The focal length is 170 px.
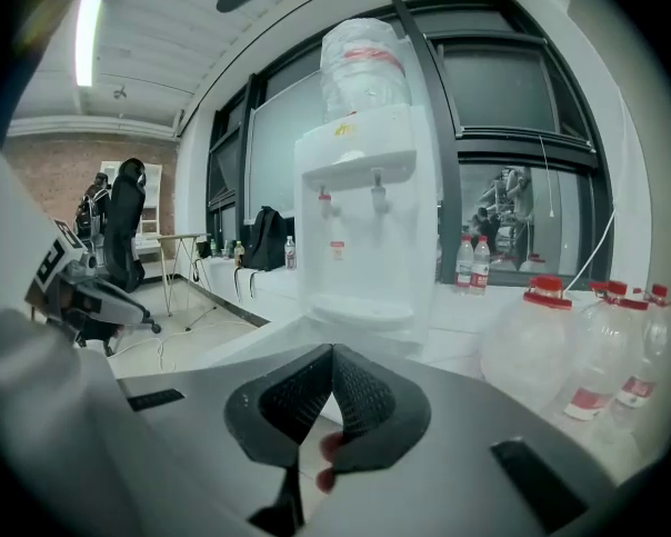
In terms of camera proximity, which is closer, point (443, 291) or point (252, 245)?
point (443, 291)

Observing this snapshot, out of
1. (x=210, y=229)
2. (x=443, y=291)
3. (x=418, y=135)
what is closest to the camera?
(x=418, y=135)

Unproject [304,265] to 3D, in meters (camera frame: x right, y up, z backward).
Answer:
(-0.072, 0.008, -0.391)

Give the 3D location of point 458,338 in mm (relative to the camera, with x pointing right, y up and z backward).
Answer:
(423, -244, -485)

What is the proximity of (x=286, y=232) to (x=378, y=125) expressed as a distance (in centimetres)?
103.5

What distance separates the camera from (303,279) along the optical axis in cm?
39.9

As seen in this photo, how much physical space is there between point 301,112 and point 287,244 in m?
1.072

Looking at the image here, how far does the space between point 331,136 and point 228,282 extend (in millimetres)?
1302

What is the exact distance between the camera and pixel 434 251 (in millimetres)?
257

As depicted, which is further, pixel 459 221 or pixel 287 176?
pixel 287 176

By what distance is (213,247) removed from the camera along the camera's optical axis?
73.69 inches

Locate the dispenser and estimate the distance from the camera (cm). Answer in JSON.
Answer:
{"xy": [366, 206], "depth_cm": 32.5}

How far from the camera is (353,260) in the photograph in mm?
357

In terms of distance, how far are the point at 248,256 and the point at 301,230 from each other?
993 mm

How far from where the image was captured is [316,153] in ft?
1.044

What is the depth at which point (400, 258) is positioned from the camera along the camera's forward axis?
305 mm

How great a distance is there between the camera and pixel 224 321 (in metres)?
1.122

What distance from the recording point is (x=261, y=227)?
116.8 cm
